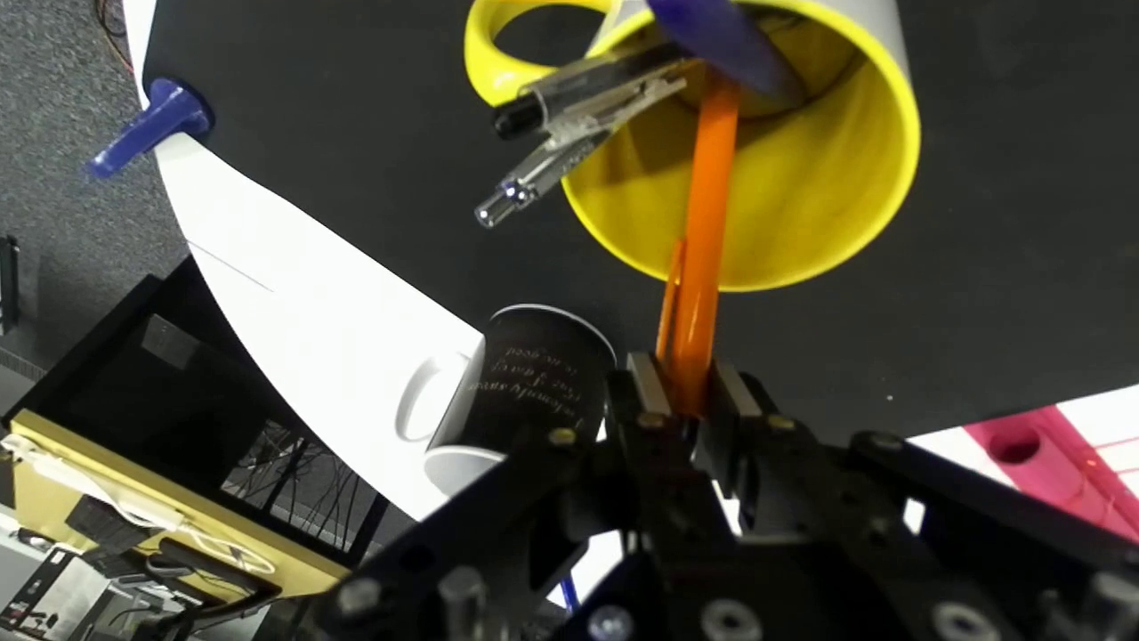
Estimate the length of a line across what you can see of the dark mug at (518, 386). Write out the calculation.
Actual size ~ 13.7 cm
Endpoints: (397, 433), (613, 350)
Size in pixels = sqrt((613 - 397)**2 + (433 - 350)**2) = 231 px
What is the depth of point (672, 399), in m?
0.153
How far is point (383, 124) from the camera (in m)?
0.302
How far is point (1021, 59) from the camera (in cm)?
21.0
